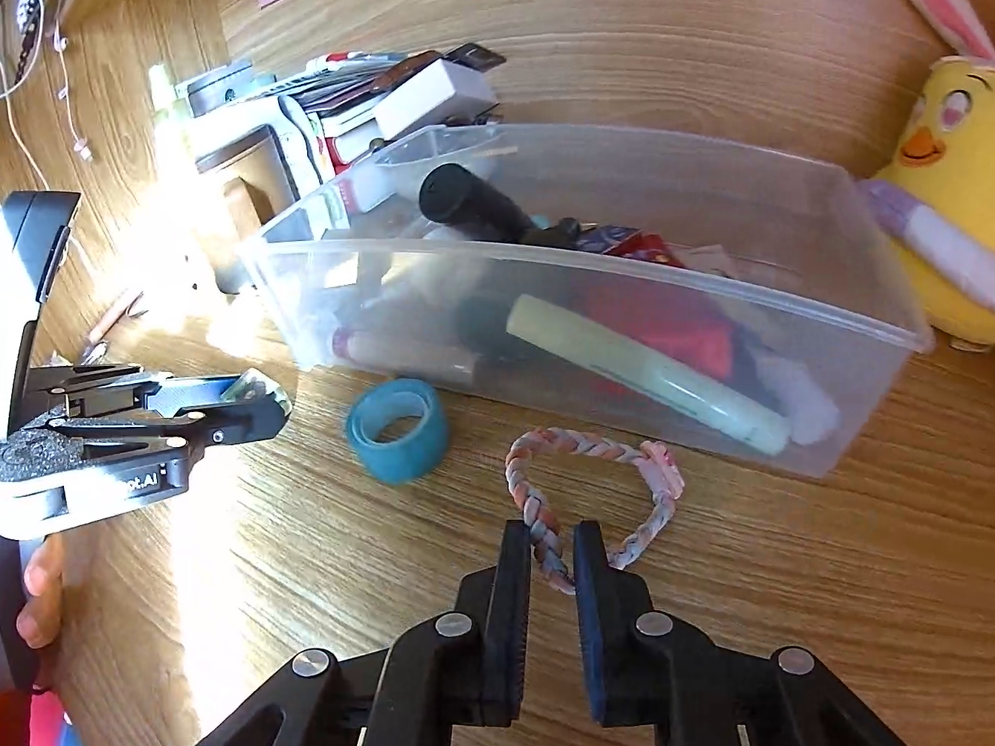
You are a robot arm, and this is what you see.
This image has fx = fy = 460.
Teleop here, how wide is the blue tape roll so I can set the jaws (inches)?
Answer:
1.4
